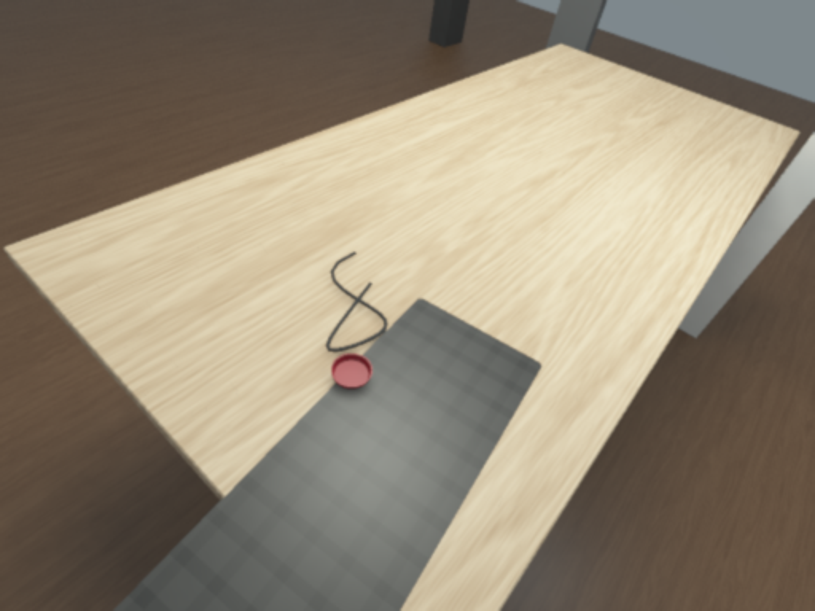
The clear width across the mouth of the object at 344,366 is 0.049 m.
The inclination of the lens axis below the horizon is 45 degrees.
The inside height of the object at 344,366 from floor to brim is 0.010 m.
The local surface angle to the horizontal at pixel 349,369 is 1 degree.
